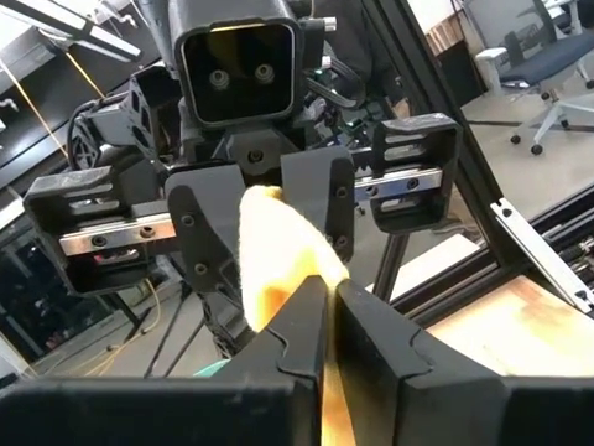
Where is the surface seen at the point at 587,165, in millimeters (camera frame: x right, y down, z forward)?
(1648, -327, 2271)

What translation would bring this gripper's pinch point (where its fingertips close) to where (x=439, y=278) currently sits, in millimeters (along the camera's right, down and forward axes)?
(194, 58, 461)

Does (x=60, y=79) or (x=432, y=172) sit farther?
(x=60, y=79)

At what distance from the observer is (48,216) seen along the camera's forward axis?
162 mm

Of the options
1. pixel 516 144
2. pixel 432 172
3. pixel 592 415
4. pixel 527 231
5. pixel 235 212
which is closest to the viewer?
pixel 592 415

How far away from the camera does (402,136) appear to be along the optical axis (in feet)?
0.603

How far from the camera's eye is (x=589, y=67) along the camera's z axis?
327.1 cm

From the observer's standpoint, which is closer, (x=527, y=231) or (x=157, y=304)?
(x=527, y=231)

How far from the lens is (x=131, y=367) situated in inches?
133.57

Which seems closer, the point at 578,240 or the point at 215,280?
the point at 215,280

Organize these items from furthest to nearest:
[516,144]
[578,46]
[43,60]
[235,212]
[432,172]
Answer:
[43,60] > [516,144] > [578,46] > [432,172] > [235,212]

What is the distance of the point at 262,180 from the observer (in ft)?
0.598

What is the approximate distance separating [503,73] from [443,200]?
3213 millimetres

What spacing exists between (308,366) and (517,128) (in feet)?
12.344

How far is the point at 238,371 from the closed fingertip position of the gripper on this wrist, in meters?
0.054

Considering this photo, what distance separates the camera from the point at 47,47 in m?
4.001

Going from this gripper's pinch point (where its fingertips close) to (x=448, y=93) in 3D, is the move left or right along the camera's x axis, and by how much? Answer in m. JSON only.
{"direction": "right", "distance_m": 0.162}

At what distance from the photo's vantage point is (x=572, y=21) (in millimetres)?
2736

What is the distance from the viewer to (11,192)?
14.548 ft

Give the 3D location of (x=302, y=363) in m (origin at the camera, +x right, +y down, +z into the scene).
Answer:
(0.001, 0.022, 0.061)

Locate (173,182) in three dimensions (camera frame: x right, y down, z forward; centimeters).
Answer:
(-4.8, -1.6, 15.7)

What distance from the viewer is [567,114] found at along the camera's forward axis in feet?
9.289

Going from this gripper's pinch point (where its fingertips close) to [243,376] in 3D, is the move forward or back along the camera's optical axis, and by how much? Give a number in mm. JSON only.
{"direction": "back", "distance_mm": 52}

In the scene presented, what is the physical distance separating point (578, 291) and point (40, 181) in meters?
0.491

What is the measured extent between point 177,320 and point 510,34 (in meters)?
3.575

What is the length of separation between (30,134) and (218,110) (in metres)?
5.086

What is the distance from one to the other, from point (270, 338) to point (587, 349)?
16.87 inches
